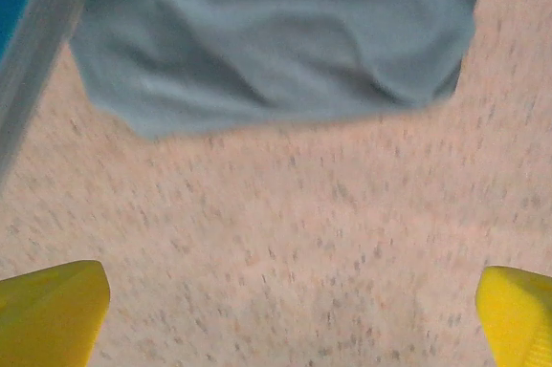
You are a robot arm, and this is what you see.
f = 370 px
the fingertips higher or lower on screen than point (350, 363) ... higher
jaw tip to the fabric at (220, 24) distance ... 6.0 inches
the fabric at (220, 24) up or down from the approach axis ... up
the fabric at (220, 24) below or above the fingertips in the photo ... above
